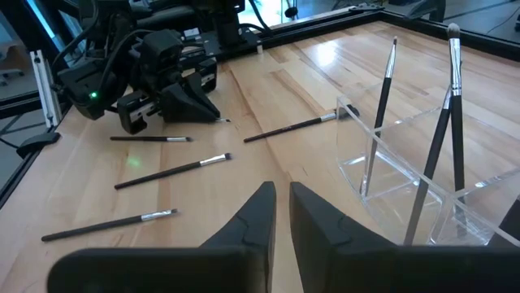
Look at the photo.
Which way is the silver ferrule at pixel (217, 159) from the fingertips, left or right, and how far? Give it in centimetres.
Maybe 5.9 centimetres left.
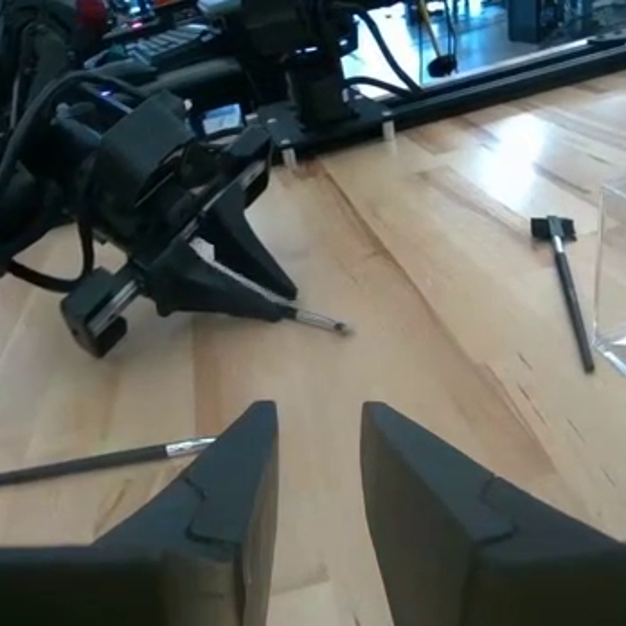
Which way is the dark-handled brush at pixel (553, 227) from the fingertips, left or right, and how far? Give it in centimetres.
Maybe 16.6 centimetres right.
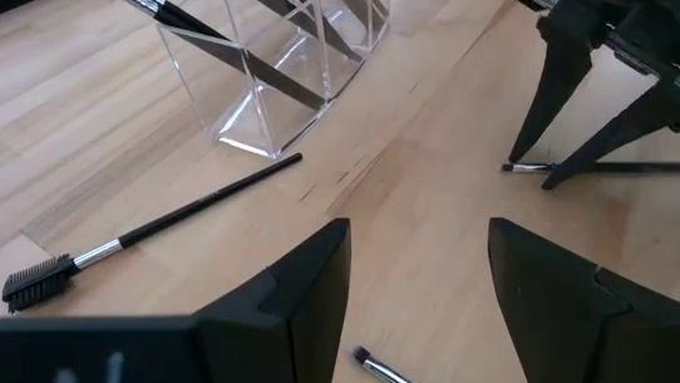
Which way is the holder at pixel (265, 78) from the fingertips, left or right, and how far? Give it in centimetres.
Maybe 8.1 centimetres left.
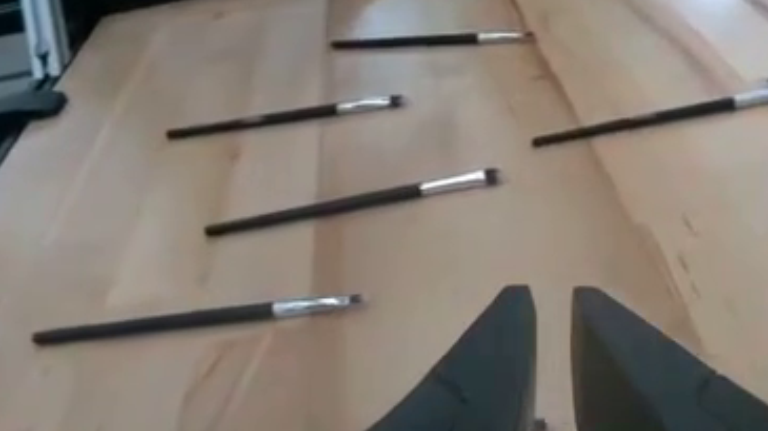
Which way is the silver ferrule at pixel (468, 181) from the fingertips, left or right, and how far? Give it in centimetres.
Maybe 2.0 centimetres left.
